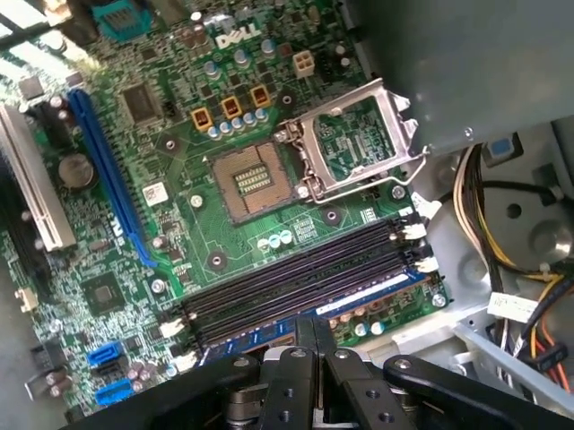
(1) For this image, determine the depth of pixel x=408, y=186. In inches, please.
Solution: 8.9 in
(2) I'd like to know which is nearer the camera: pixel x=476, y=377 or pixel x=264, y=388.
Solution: pixel x=264, y=388
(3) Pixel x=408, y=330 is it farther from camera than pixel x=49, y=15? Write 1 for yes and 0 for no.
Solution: 1
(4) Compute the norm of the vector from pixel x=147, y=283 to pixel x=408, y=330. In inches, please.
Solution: 6.6 in
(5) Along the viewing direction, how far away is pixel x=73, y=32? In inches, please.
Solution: 7.6 in
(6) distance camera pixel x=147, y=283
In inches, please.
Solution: 8.4 in
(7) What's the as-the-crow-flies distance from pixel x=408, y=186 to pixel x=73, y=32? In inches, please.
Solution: 8.5 in
